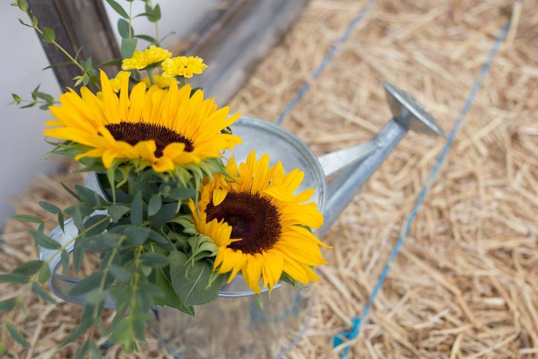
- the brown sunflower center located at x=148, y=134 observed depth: 0.585 m
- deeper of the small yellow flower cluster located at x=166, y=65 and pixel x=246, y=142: pixel x=246, y=142
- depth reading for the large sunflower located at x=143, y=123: 0.590 m
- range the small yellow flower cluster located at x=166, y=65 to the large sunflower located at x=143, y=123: 0.050 m
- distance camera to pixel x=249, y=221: 0.609 m
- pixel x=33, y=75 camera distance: 0.881 m
